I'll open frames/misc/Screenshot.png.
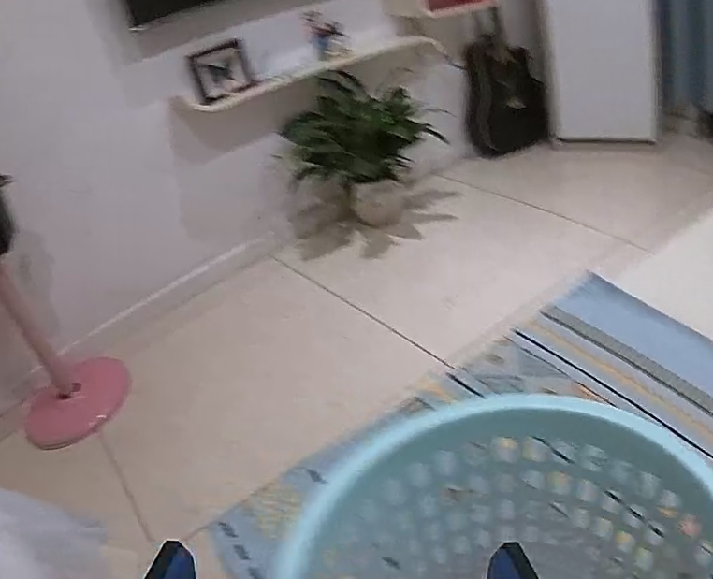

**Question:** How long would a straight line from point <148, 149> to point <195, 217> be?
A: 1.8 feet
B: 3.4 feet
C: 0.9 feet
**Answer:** C: 0.9 feet

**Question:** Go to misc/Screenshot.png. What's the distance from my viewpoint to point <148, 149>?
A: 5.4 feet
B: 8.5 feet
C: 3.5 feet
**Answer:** A: 5.4 feet

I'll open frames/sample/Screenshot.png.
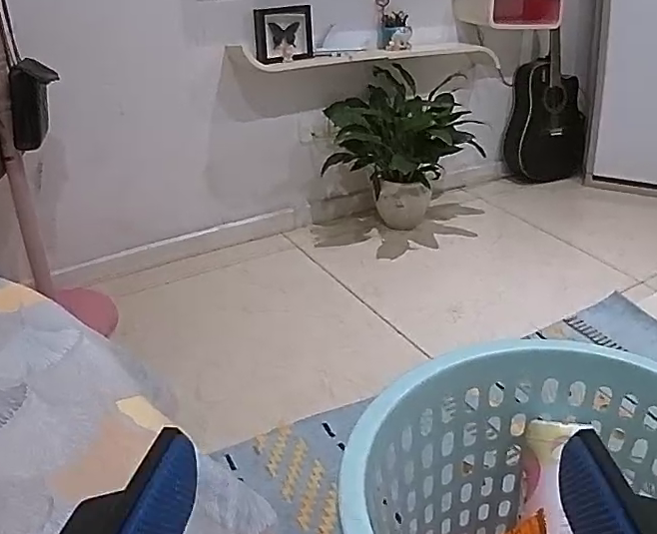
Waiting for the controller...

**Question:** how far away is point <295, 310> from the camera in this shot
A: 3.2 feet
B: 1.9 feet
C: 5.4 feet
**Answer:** C: 5.4 feet

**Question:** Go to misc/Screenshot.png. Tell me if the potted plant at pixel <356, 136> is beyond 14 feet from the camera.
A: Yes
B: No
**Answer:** B: No

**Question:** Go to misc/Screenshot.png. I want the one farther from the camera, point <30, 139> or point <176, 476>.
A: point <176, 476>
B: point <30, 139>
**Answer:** B: point <30, 139>

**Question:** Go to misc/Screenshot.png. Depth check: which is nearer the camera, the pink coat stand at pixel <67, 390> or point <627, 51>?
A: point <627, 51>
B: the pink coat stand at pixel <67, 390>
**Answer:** B: the pink coat stand at pixel <67, 390>

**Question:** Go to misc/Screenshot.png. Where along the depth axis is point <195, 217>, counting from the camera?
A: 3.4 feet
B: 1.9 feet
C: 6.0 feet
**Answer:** C: 6.0 feet

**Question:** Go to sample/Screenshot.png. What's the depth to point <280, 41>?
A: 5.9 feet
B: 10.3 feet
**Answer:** A: 5.9 feet

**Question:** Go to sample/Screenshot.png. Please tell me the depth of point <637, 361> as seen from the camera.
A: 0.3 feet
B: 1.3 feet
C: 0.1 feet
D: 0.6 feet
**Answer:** B: 1.3 feet

